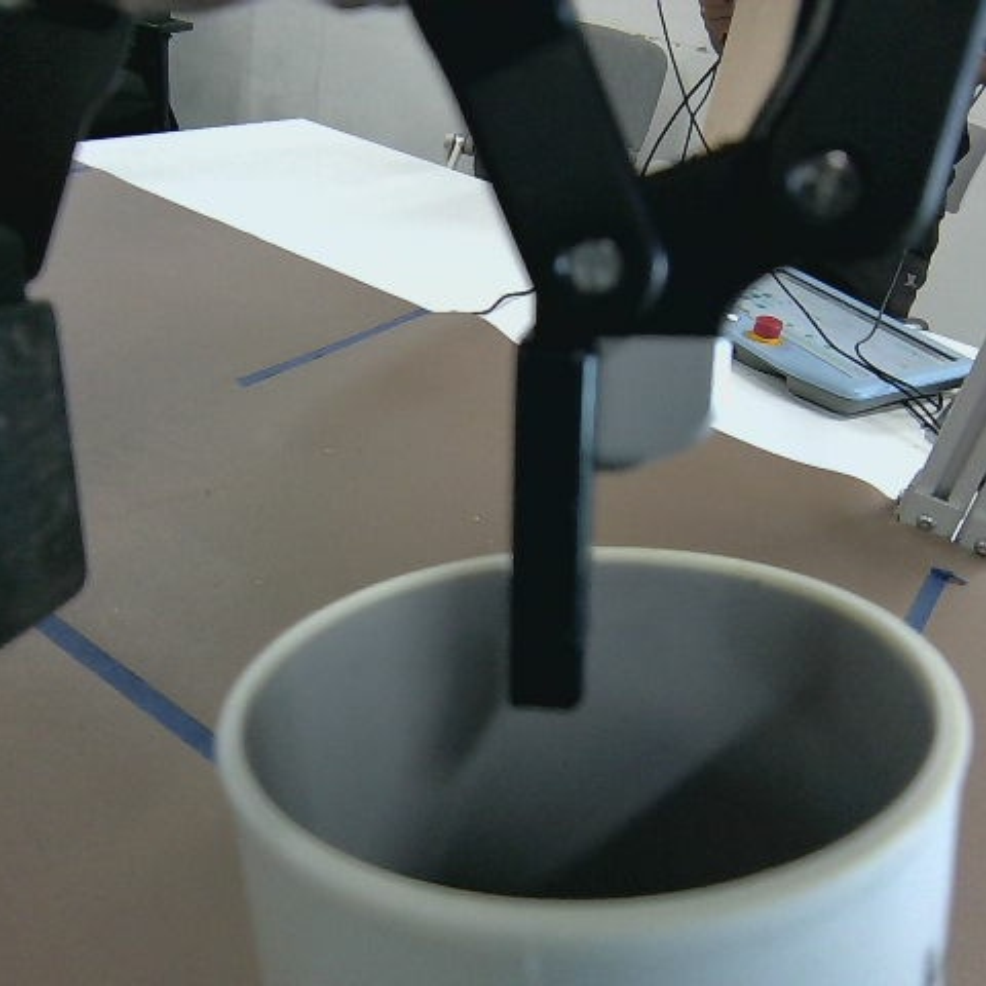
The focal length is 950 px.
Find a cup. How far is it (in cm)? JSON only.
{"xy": [734, 820], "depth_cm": 14.5}
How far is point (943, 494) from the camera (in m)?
0.535
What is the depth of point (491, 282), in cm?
109.1
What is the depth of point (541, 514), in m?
0.104
